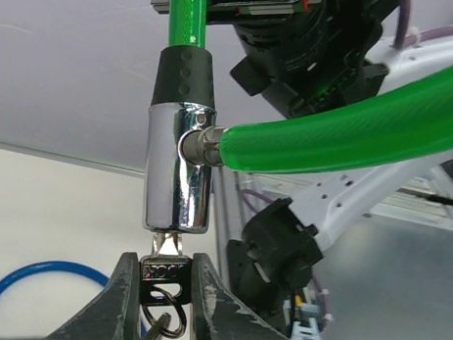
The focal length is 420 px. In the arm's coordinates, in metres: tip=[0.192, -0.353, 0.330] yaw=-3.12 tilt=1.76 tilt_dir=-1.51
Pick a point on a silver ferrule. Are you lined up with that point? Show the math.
Silver ferrule: pixel (177, 179)
Where the gripper would land if it went straight down: (168, 260)
Offset right in the image ≈ -0.004 m
Offset up in the image ≈ 0.001 m
Image right, in the arm's axes = (cos(yaw), sin(yaw)) = (cos(-3.12), sin(-3.12)) = (-1.000, -0.022)
Image up, in the arm's axes = (-sin(yaw), cos(yaw)) = (0.022, -1.000)
Move = offset right × image right + offset up × image up = -0.004 × (-1.000, -0.022) + 0.001 × (0.022, -1.000) = (0.004, -0.001) m
Target = tip + move = (0.192, -0.353) + (0.004, -0.001) = (0.196, -0.354) m
Length of the move = √(0.004² + (-0.001)²) = 0.004 m
Lined up (within 0.02 m)? 0.004 < 0.02, so yes
